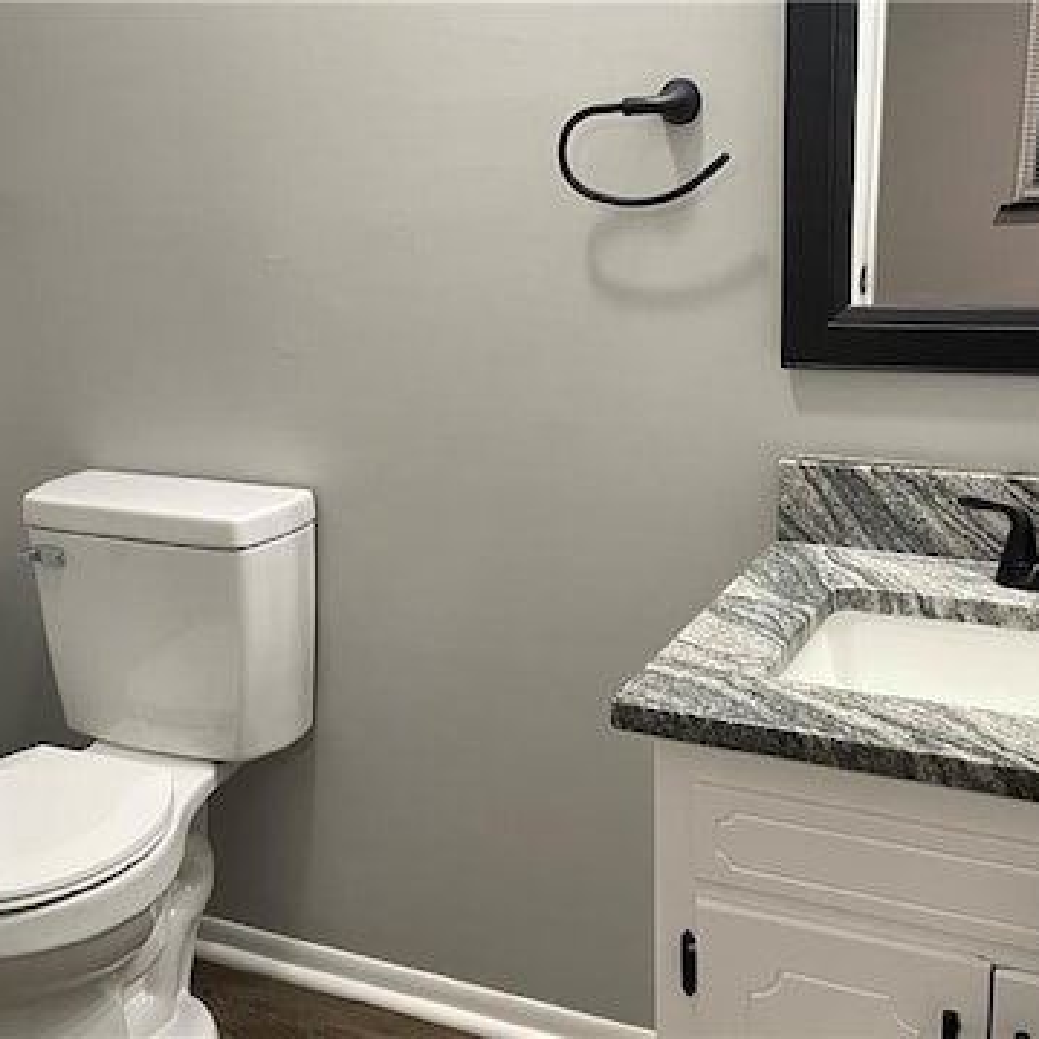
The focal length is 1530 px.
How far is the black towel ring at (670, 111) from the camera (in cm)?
180.5
